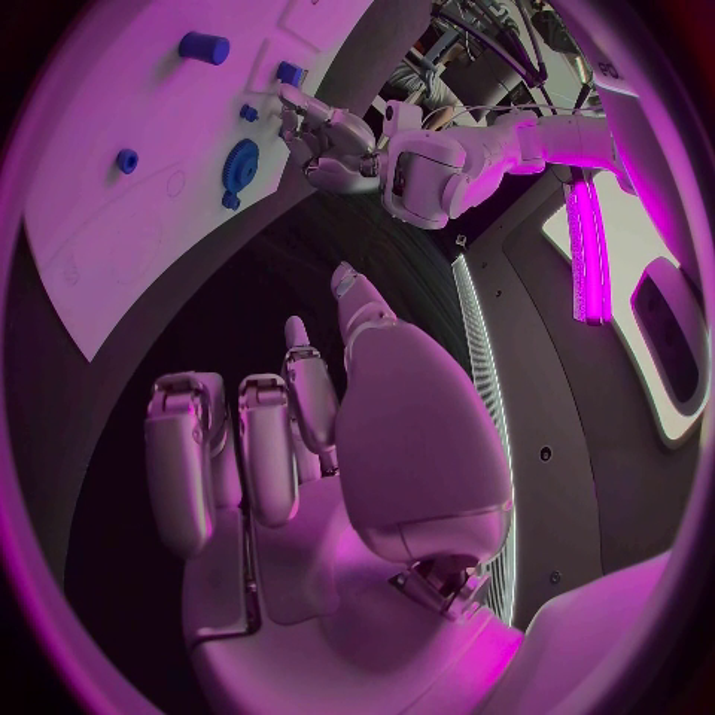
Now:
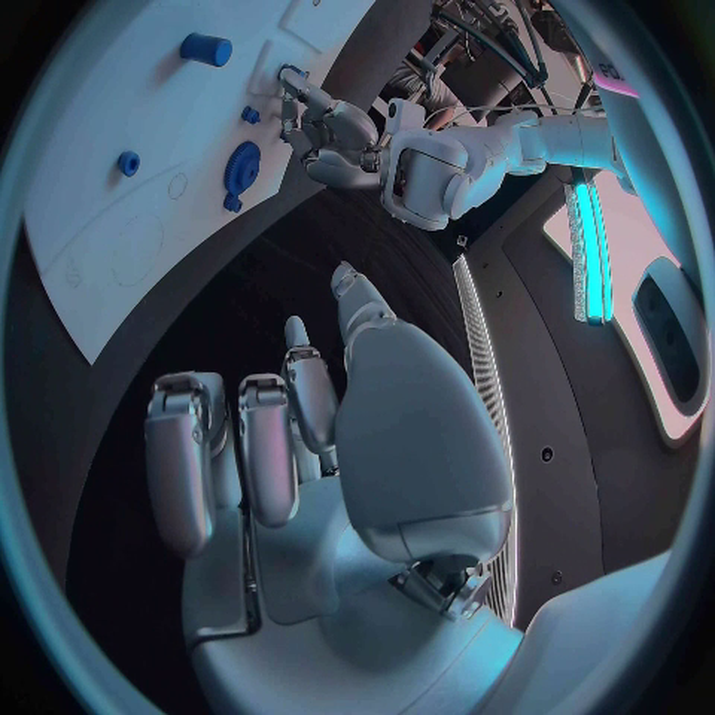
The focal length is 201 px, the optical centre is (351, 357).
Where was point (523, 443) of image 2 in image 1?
[522, 442]
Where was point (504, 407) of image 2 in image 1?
[502, 406]
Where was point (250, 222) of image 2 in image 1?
[249, 220]
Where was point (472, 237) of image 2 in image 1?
[472, 237]
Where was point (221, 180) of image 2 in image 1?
[219, 178]
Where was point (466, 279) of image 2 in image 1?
[465, 277]
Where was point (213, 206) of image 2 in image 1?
[212, 203]
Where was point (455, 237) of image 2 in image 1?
[454, 237]
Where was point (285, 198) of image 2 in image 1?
[283, 197]
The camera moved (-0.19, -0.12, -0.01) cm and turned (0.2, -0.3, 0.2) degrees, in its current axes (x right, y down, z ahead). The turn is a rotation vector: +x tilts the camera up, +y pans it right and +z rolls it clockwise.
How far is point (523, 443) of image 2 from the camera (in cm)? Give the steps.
Same point in image 1: (522, 442)
Lens distortion: too large to triangulate
Depth by eye: about 95.7 cm
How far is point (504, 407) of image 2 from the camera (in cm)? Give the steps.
Same point in image 1: (502, 406)
Lens distortion: too large to triangulate
Depth by eye: about 117.2 cm
